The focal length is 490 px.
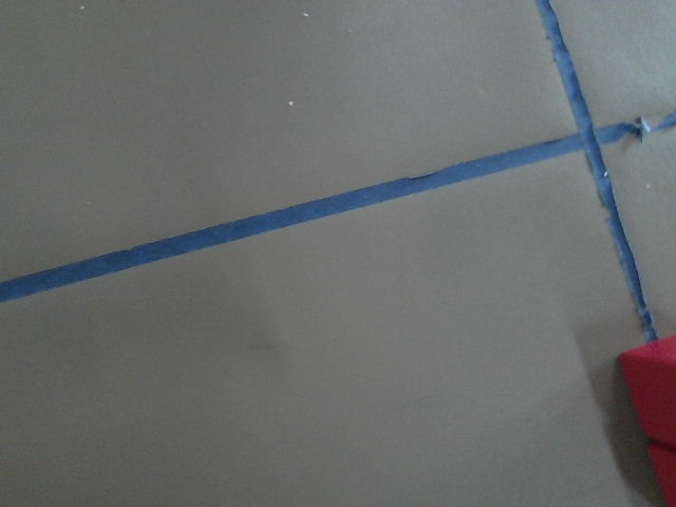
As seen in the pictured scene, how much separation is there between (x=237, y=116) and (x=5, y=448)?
206mm

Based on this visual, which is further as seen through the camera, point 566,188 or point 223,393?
point 566,188

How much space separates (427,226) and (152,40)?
0.590 ft

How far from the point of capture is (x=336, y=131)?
0.889 feet

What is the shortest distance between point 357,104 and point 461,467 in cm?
20.7

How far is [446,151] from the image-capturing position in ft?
0.908

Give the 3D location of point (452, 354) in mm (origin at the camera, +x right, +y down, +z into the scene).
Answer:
(63, 54, 270)

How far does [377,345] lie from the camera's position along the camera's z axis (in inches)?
10.48

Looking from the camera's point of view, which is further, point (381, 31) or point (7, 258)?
point (381, 31)

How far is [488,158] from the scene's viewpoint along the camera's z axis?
0.279m

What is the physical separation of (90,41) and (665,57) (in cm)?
33.1

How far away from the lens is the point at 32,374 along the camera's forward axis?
0.248 m

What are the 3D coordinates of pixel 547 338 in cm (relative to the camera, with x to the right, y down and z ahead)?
(11.7, 4.6, 27.6)

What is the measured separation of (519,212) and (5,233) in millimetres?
275

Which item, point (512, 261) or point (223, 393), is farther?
point (512, 261)

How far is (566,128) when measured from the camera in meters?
0.285

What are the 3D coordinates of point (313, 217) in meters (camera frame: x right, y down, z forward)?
(-0.014, -0.021, 0.267)

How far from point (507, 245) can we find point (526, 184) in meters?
0.037

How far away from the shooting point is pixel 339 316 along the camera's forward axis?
0.265 metres

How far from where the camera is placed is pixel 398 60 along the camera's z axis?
0.909 ft

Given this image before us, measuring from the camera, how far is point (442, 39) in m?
0.280
